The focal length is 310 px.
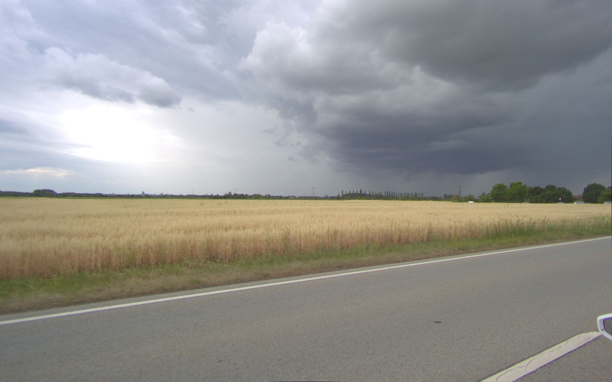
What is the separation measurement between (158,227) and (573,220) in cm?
1931

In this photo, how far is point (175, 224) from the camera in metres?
8.55

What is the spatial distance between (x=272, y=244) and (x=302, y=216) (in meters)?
2.94

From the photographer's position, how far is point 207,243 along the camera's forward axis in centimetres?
726

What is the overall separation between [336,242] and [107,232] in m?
5.70

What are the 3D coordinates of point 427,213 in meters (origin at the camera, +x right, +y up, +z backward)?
(5.23, -0.85, -13.72)

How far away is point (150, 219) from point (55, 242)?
383cm

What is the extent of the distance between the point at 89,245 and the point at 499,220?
47.0ft

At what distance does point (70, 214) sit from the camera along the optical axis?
1075 cm

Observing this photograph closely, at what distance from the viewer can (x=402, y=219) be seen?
37.2 ft

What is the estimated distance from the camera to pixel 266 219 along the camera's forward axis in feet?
33.0

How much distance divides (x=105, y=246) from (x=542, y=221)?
17.5 m

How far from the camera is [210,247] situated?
7415 mm

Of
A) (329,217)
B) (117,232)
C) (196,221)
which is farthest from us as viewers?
(329,217)

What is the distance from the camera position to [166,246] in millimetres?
6964

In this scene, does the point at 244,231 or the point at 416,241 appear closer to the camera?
the point at 244,231

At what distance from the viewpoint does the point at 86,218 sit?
9.75m

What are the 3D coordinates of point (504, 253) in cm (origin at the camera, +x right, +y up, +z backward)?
(544, -162, -872)

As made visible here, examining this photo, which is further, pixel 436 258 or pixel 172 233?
pixel 436 258

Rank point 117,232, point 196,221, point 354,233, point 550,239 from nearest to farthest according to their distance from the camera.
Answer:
point 117,232
point 196,221
point 354,233
point 550,239

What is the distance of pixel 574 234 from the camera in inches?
530

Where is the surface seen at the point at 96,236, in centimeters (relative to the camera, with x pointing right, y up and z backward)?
(-482, -94, -713)
